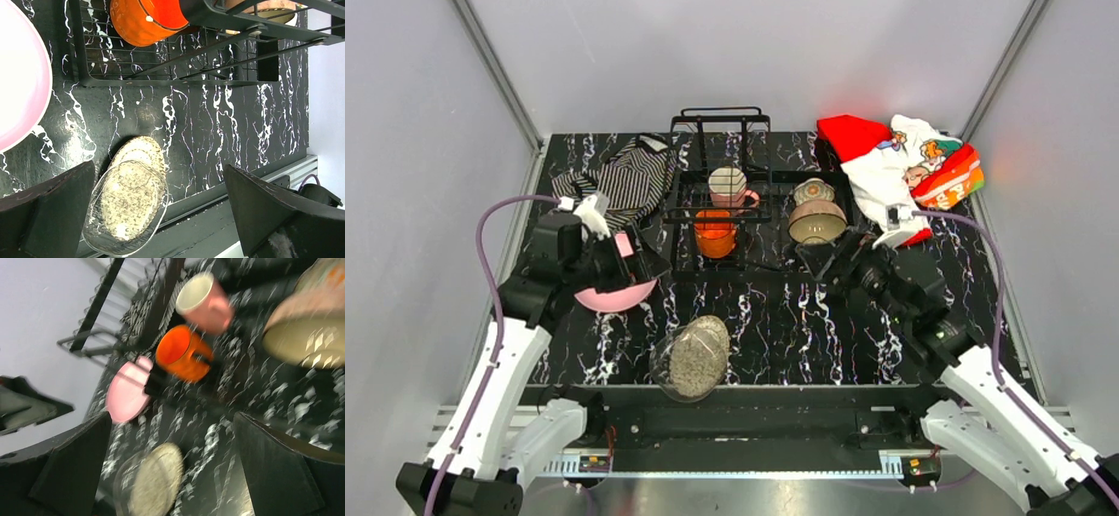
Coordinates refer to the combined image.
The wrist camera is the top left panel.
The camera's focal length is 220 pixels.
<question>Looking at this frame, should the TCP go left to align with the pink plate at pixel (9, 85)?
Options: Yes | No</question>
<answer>Yes</answer>
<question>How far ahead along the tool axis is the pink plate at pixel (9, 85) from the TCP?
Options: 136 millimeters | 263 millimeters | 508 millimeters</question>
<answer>136 millimeters</answer>
